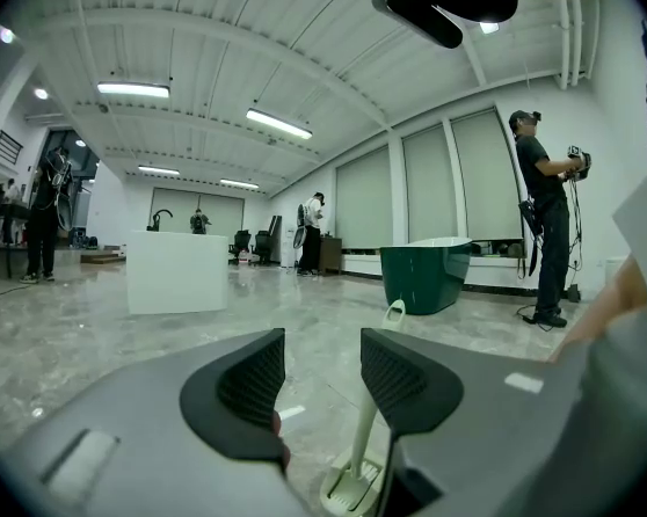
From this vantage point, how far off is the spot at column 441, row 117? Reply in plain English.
That's 1.90 metres.
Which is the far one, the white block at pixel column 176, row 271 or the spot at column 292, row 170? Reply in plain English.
The spot at column 292, row 170.
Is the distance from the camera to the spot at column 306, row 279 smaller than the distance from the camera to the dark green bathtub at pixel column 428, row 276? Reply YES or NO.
NO
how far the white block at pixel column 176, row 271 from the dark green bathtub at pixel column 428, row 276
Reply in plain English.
Straight line: 1.72 metres.
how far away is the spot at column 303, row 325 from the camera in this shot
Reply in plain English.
Approximately 1.06 metres.
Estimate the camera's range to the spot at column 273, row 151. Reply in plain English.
Maybe 3.62 metres.
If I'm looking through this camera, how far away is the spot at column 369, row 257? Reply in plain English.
I'd estimate 3.07 metres.
